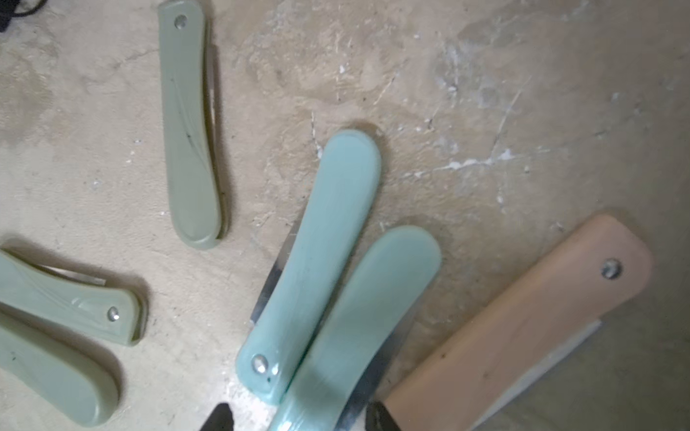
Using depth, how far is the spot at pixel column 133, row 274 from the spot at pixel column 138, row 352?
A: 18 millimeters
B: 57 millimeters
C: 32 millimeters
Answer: C
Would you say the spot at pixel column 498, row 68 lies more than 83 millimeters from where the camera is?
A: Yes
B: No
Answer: A
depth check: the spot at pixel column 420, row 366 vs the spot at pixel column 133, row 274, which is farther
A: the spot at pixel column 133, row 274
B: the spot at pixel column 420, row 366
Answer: A
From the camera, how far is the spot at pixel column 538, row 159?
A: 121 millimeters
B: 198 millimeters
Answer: A
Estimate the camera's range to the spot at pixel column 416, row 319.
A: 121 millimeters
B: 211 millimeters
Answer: A
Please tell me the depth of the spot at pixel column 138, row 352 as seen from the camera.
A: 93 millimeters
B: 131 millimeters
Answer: B
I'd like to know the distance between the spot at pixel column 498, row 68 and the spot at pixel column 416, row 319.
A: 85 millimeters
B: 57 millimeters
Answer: A
